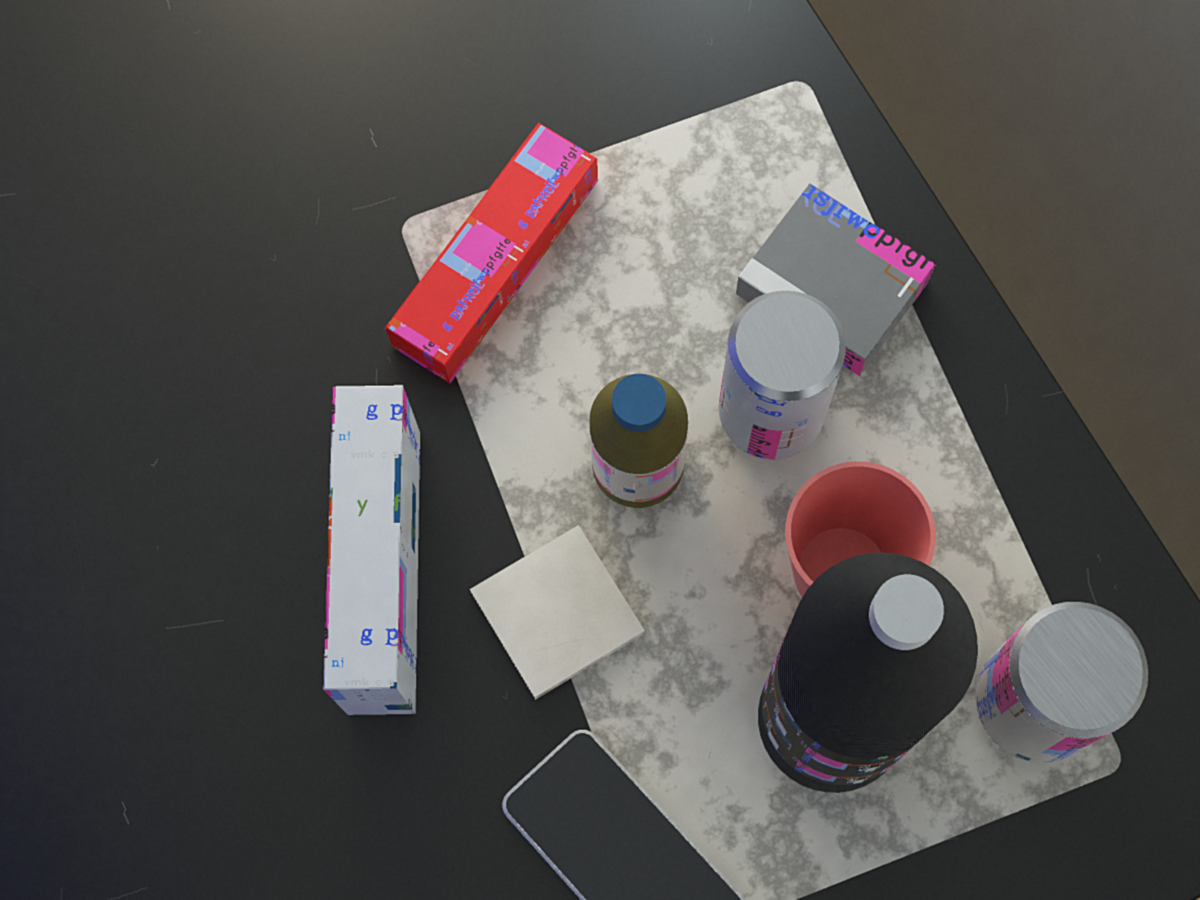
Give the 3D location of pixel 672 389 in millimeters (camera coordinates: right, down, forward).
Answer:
(42, -35, 1048)

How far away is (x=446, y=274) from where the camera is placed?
113.2 centimetres

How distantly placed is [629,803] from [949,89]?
1060 millimetres

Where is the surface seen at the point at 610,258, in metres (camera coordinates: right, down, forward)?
(0.007, -0.123, 1.171)

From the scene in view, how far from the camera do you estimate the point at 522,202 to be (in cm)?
114.5

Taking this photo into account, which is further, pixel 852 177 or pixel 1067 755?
pixel 852 177

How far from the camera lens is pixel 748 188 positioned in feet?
3.883

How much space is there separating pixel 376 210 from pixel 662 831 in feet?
1.430

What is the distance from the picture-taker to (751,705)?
108.6 cm

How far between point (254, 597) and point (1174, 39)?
2.762 feet

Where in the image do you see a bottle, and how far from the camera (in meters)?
[638, 440], 1.025 meters

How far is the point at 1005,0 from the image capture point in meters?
1.669

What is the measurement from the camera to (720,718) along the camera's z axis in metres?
1.084

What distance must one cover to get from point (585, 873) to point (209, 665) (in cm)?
25.8

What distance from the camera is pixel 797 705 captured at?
35.27 inches

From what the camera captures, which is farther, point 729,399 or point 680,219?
point 680,219

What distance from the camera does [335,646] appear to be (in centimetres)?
100.7

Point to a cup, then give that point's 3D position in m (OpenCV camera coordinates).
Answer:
(856, 519), at (0.154, 0.042, 1.097)
